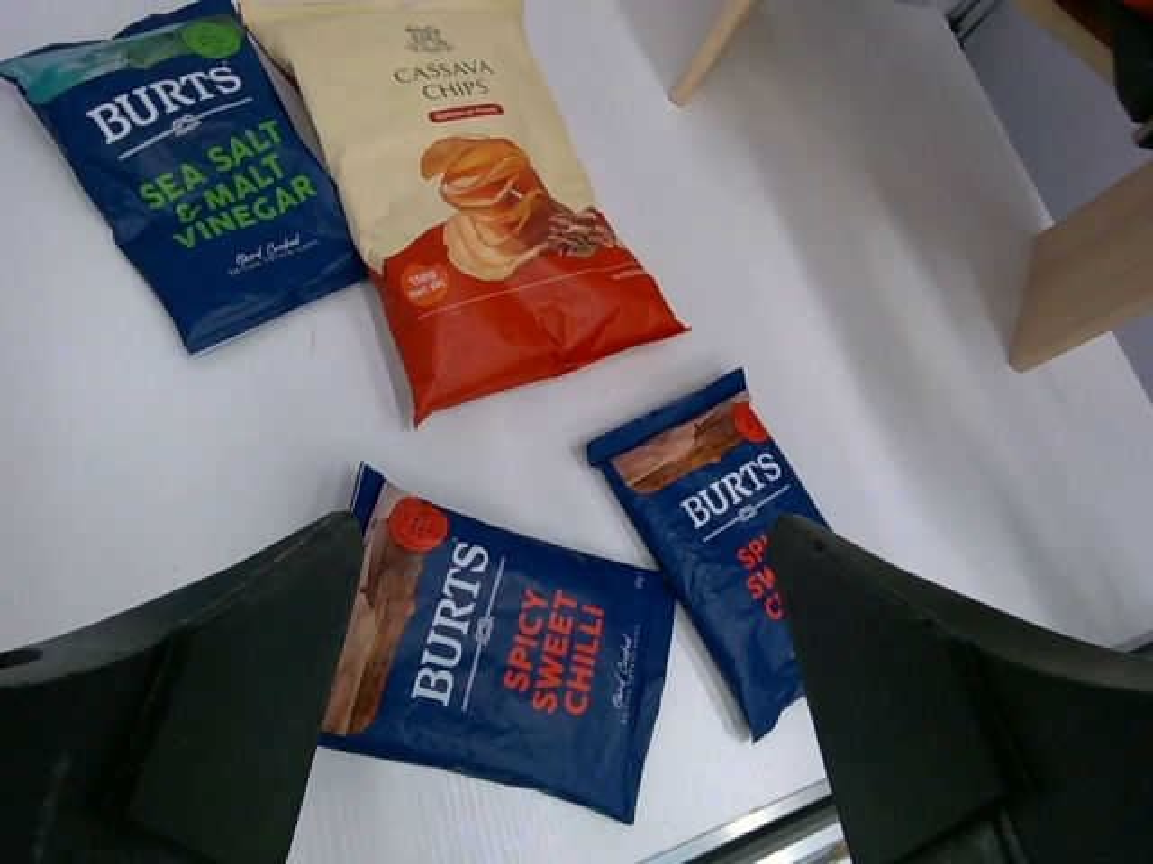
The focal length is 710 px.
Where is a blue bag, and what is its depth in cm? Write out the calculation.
Location: (507, 656)
Edge pixels: (463, 773), (524, 536)
Span in the image = sqrt((524 - 463)^2 + (773 - 536)^2) = 245 px
Actual span ≈ 12.0 cm
Depth = focal length * actual span / span in the image = 710 * 12.0 / 245 = 34.8 cm
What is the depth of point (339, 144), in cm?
39.7
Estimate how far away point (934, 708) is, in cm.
8.3
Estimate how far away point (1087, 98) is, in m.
0.74
